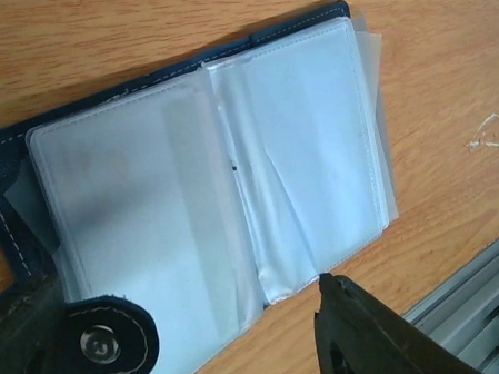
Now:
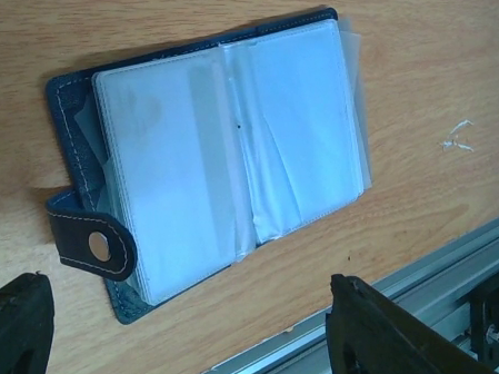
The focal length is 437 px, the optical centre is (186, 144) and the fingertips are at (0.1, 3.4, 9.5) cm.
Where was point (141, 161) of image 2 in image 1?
[105, 239]
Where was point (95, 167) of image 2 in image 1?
[40, 256]
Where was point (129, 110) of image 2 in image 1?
[82, 175]
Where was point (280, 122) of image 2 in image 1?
[286, 155]
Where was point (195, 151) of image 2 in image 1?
[178, 211]
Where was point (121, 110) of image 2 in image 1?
[70, 177]
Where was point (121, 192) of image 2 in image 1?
[81, 284]
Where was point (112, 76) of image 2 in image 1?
[54, 133]
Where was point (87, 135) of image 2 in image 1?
[25, 215]
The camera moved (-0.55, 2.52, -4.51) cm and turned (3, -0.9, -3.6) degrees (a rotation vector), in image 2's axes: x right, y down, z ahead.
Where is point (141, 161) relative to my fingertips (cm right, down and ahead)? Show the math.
In image 1: (105, 239)
Lens distortion: small
With the camera's turn undone = (105, 239) rotated by (-3, 0.9, 3.6) degrees = (105, 258)
Disparity in y = 258 - 161 = 97 px
Pixels from centre = 258 - 144 = 114 px
Depth = (focal length * move down - pixels from centre * move ahead) / disparity = (437 * 2.52 - 114 * (-4.51)) / 97 = (1101.24 - (-514.14)) / 97 = 1615.38 / 97 = 16.7 cm
Right of the camera = (x - centre x) * depth / focal length = (141 - 186) * 16.7 / 437 = -1.7 cm
Down from the camera = (y - centre y) * depth / focal length = (161 - 144) * 16.7 / 437 = 0.6 cm
From the fingertips = (right, down, depth) - fingertips = (-1.7, 0.6, 16.7) - (0.1, 3.4, 9.5) = (-1.8, -2.8, 7.2) cm
Would the fingertips close on that exact spot? no
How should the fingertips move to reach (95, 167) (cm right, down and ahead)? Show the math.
In image 1: (40, 256)
Lens distortion: small
With the camera's turn undone = (40, 256) rotated by (-3, 0.9, 3.6) degrees = (38, 271)
Disparity in y = 271 - 167 = 104 px
Pixels from centre = 271 - 144 = 127 px
Depth = (focal length * move down - pixels from centre * move ahead) / disparity = (437 * 2.52 - 127 * (-4.51)) / 104 = (1101.24 - (-572.77)) / 104 = 1674.01 / 104 = 16.1 cm
Right of the camera = (x - centre x) * depth / focal length = (95 - 186) * 16.1 / 437 = -3.4 cm
Down from the camera = (y - centre y) * depth / focal length = (167 - 144) * 16.1 / 437 = 0.8 cm
From the fingertips = (right, down, depth) - fingertips = (-3.4, 0.8, 16.1) - (0.1, 3.4, 9.5) = (-3.5, -2.6, 6.6) cm
Would the fingertips close on that exact spot? no
